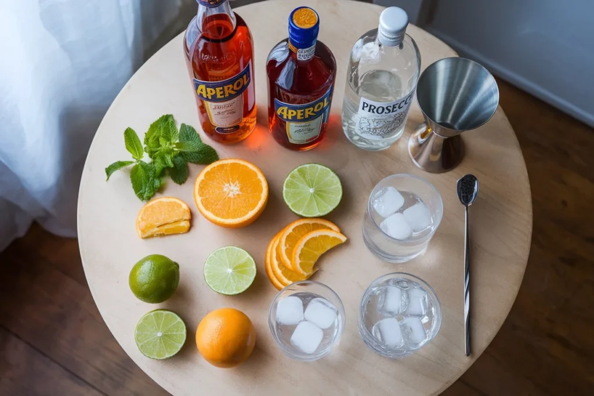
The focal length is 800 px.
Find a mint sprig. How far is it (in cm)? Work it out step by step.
Pixel: (162, 155)
Endpoints: (107, 178), (201, 140)
Apparent span = √((201 - 107)² + (178 - 140)²) = 101 px
True span ≈ 10.2 cm
Depth = focal length · true span / apparent span = 800 · 10.2 / 101 = 80.8 cm
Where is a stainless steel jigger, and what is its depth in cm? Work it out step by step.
Pixel: (451, 111)
Endpoints: (424, 170), (472, 61)
Apparent span = √((472 - 424)² + (170 - 61)²) = 119 px
True span ≈ 11.8 cm
Depth = focal length · true span / apparent span = 800 · 11.8 / 119 = 79.3 cm
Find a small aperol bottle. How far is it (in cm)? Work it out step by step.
Pixel: (300, 83)
Endpoints: (297, 149), (304, 6)
Apparent span = √((304 - 297)² + (149 - 6)²) = 143 px
True span ≈ 13.2 cm
Depth = focal length · true span / apparent span = 800 · 13.2 / 143 = 73.8 cm
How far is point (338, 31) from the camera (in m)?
0.873
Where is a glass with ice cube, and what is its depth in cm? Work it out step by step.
Pixel: (401, 217)
Endpoints: (381, 258), (420, 178)
Apparent span = √((420 - 381)² + (258 - 178)²) = 89 px
True span ≈ 8.6 cm
Depth = focal length · true span / apparent span = 800 · 8.6 / 89 = 77.3 cm
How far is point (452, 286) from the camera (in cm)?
76.9
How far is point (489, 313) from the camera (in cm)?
76.2
